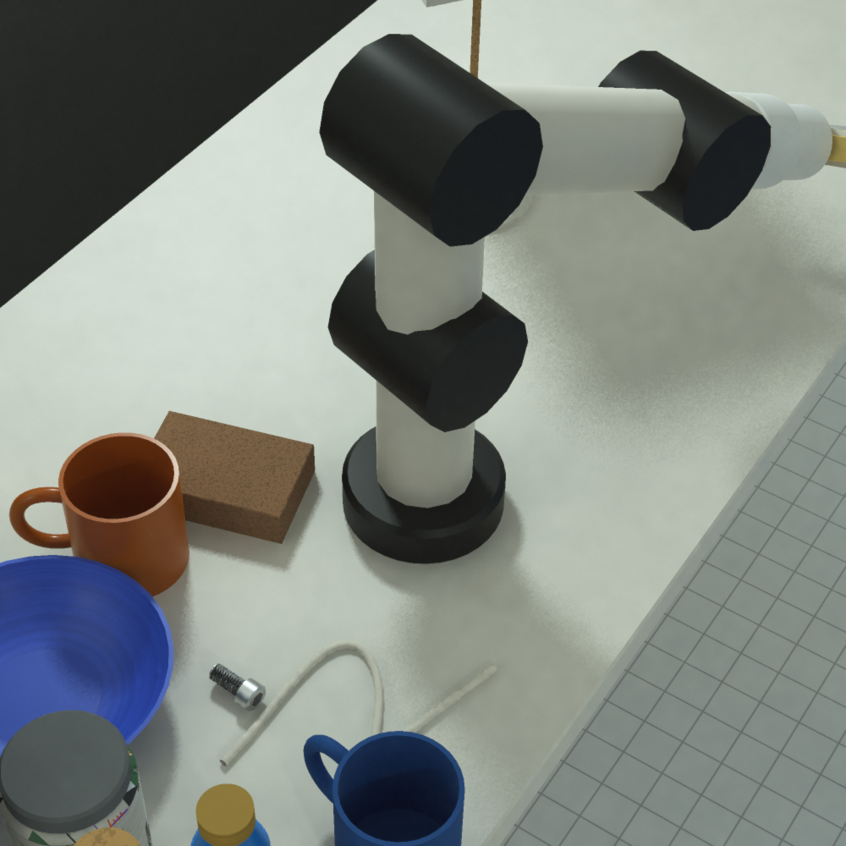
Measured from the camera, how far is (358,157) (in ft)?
3.14

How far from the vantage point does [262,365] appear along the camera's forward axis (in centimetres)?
129.5

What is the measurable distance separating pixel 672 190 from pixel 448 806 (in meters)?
0.41

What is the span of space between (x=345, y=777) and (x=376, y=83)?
15.32 inches

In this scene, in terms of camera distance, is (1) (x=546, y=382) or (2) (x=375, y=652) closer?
(2) (x=375, y=652)

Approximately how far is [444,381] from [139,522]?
21.8cm

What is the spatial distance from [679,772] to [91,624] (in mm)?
1189

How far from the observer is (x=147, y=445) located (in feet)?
3.73

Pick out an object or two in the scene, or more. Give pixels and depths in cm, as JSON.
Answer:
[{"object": "bolt", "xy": [238, 687], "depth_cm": 108.3}]

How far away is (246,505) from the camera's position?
3.818ft

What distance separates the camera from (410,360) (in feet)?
3.41

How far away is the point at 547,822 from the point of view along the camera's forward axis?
2.08 m

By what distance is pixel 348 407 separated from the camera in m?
1.27

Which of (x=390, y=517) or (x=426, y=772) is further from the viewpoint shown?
(x=390, y=517)

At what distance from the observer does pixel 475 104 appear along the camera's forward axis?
924mm

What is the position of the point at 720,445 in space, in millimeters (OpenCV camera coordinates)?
(215, 16, 1248)

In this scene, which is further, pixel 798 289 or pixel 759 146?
pixel 798 289

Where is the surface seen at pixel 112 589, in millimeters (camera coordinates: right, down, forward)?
(-200, 107, 1112)
